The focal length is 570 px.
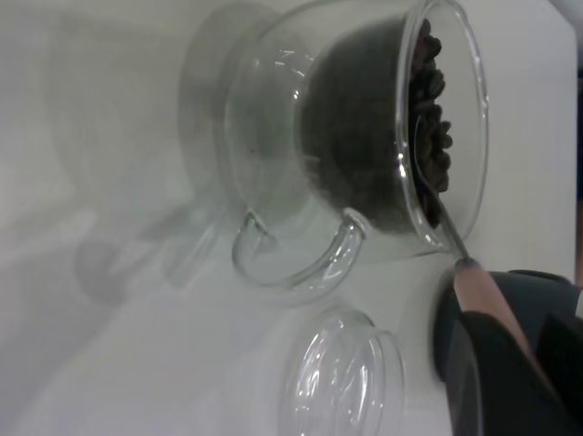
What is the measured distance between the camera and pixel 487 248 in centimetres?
51.2

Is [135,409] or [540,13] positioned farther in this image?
[540,13]

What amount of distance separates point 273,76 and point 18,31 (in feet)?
0.346

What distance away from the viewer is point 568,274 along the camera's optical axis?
85.3cm

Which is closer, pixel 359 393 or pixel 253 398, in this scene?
pixel 253 398

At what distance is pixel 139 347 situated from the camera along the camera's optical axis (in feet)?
0.634

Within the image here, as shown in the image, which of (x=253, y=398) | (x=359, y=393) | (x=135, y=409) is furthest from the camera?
(x=359, y=393)

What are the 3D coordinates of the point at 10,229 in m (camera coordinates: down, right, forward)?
(0.003, -0.076, 0.157)

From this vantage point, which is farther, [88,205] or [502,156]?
[502,156]

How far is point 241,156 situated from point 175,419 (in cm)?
10.2

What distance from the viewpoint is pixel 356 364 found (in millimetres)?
315

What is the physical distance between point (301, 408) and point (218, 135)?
0.452 ft

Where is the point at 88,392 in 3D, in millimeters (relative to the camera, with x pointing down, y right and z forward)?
(54, -63, 178)

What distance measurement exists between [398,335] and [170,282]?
0.199 metres

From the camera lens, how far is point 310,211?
0.276 metres

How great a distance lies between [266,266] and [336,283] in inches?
2.16

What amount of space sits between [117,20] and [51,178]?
5.5 centimetres

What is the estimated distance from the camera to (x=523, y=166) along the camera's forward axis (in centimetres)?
62.3

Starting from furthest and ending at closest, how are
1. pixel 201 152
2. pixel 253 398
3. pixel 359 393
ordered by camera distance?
1. pixel 359 393
2. pixel 253 398
3. pixel 201 152

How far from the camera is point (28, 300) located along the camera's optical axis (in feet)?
0.529

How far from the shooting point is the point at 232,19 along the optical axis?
0.749ft

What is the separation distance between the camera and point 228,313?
23.0 cm

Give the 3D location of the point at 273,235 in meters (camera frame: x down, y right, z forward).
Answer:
(0.008, -0.008, 0.253)
